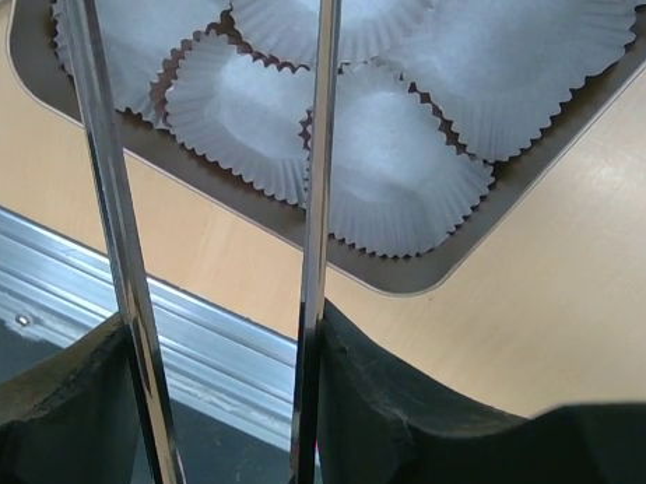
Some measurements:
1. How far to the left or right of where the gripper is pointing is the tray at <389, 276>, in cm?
6.2 centimeters right to line up with the tray at <389, 276>.
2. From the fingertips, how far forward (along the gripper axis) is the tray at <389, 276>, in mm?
48 millimeters from the fingertips.
